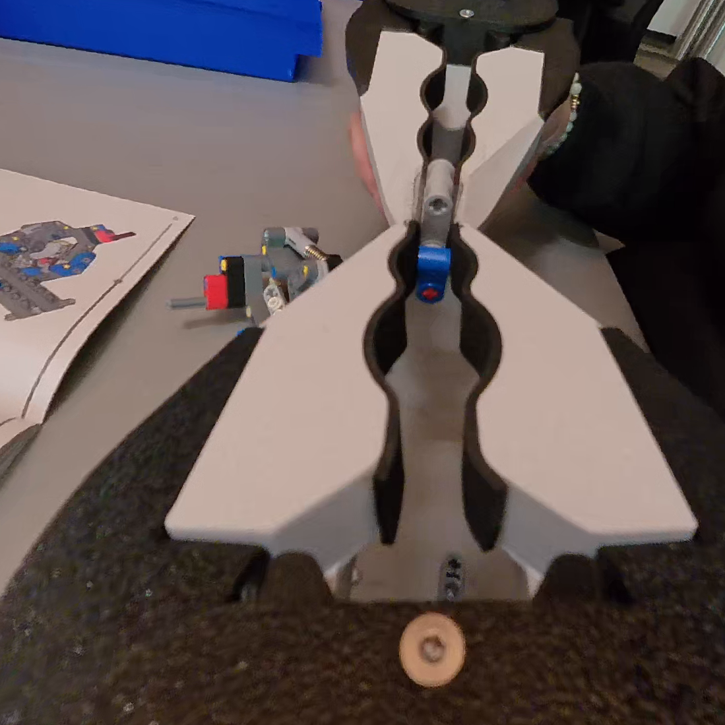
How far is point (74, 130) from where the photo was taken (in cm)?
32.8

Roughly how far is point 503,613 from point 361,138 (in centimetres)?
23.7

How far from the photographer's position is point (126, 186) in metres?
0.31

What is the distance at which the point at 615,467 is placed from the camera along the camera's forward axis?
70mm

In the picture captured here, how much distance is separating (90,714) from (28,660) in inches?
0.49

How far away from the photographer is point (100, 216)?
284mm

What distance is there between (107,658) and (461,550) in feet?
0.54

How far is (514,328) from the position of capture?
0.09m

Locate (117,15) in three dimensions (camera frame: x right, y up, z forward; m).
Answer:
(-0.168, 0.245, 0.365)

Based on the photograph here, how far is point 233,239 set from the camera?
0.960 feet

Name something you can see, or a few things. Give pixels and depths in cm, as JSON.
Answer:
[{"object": "worktop", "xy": [146, 130], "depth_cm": 34.0}, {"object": "partly built grey model", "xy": [262, 277], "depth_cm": 24.8}]

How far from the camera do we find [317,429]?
0.08 metres

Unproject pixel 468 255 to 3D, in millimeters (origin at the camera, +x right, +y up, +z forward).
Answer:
(25, 25, 114)

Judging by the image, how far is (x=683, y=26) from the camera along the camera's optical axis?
3.03 m
